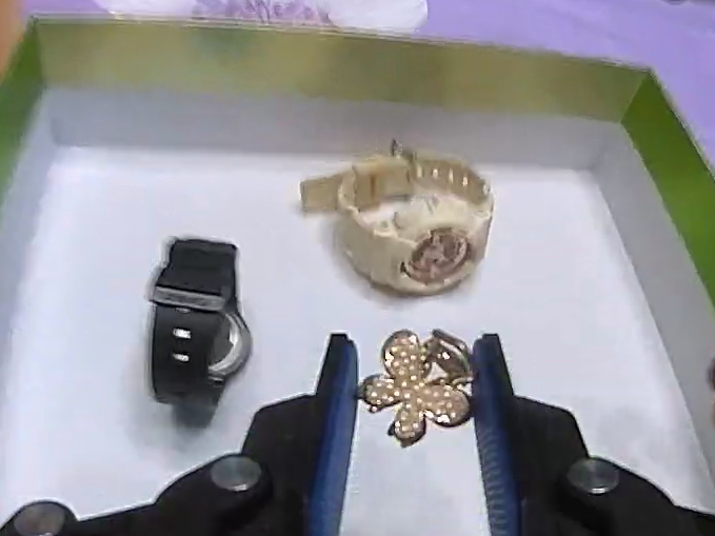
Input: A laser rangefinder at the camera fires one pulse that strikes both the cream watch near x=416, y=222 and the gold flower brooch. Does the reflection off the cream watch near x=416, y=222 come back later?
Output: Yes
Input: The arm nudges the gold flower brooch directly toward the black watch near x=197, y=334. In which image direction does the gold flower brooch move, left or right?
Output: Left
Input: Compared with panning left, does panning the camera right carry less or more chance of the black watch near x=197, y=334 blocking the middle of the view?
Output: Less
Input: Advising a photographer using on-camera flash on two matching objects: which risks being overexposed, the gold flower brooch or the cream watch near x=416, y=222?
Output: The gold flower brooch
